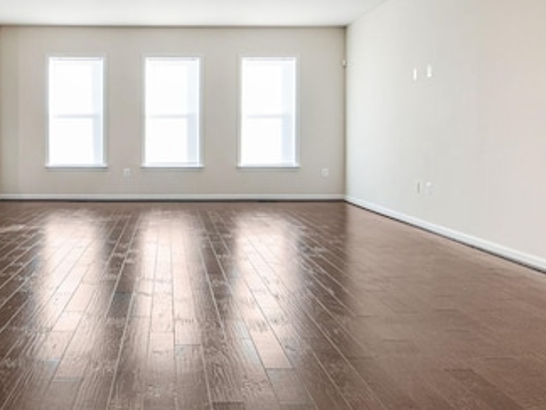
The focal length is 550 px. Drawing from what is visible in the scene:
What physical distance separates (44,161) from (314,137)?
4.34 meters

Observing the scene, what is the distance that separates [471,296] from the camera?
3.77m

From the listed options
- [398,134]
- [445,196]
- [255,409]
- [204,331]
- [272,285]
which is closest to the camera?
[255,409]

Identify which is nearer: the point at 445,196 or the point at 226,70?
the point at 445,196

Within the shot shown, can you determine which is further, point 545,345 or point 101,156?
point 101,156

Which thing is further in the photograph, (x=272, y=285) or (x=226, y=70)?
(x=226, y=70)

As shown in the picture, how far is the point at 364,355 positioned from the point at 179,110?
21.7 feet

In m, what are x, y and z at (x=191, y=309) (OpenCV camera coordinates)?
(-0.47, 0.58, 3.13)

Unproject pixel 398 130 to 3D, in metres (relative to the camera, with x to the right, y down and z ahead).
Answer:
(1.48, -0.93, 7.08)

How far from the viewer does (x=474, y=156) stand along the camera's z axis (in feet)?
18.0

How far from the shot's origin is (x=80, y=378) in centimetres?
214

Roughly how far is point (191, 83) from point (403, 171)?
3.57 meters

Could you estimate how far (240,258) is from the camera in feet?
15.0

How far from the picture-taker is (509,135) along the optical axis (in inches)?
194

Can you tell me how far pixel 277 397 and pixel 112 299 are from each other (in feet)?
4.81

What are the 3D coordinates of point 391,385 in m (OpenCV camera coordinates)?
(0.43, 0.68, 2.33)

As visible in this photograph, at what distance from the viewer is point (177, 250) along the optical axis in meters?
4.77

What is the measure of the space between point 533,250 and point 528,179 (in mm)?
544

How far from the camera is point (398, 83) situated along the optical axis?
7.01m

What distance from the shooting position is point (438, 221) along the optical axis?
6.18 m

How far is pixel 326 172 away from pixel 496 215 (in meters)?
4.17

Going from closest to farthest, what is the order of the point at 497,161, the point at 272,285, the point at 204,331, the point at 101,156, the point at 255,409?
1. the point at 255,409
2. the point at 204,331
3. the point at 272,285
4. the point at 497,161
5. the point at 101,156

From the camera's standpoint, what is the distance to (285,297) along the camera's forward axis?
3.48 meters
